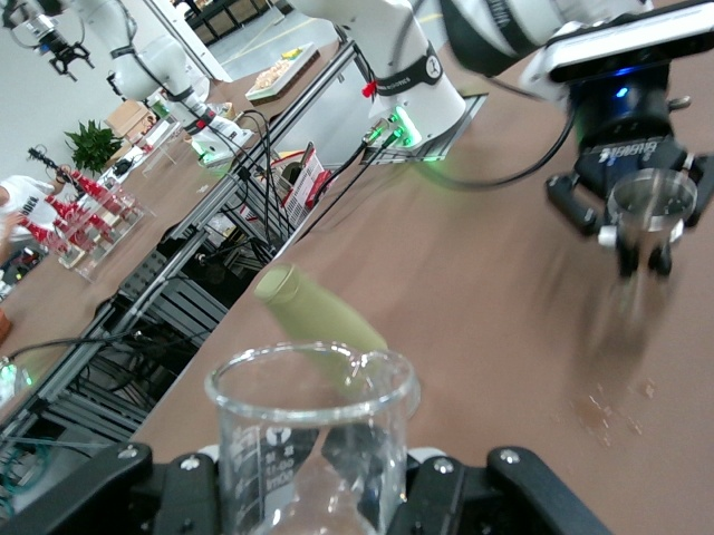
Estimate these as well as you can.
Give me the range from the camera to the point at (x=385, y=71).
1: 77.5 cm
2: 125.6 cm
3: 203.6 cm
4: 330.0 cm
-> 1
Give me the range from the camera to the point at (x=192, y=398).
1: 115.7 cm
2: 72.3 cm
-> 2
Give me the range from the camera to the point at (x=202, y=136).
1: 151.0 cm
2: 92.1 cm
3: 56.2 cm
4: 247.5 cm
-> 1
